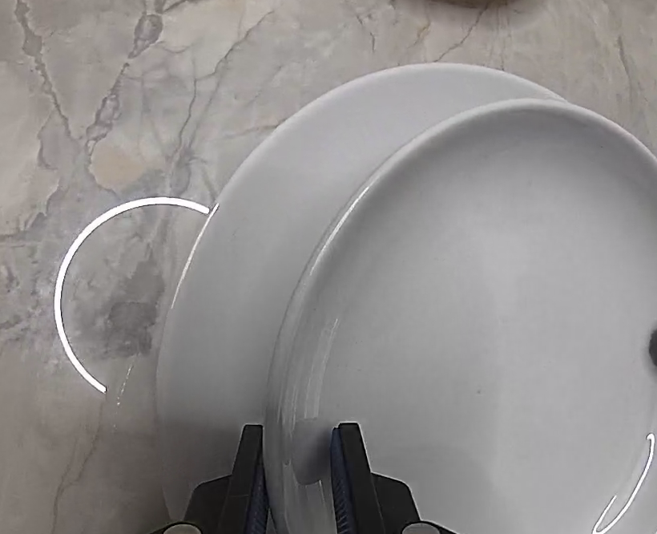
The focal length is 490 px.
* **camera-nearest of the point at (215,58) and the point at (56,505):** point at (56,505)
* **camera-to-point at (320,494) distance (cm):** 12.2
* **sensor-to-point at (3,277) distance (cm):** 12.7
